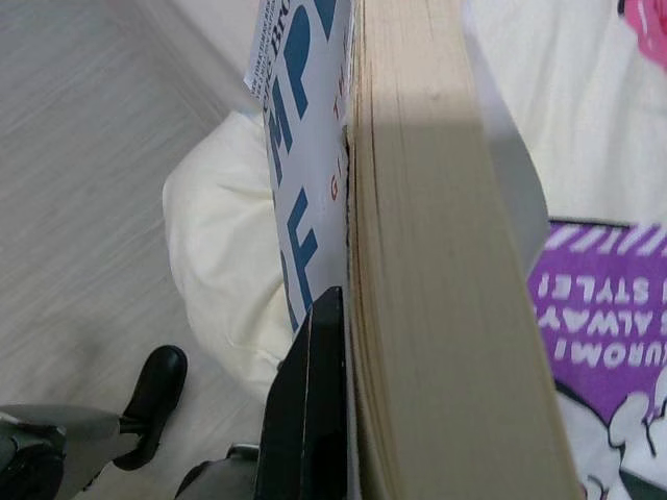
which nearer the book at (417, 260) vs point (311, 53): book at (417, 260)
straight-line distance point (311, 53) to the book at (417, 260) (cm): 9.0
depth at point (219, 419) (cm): 65.0
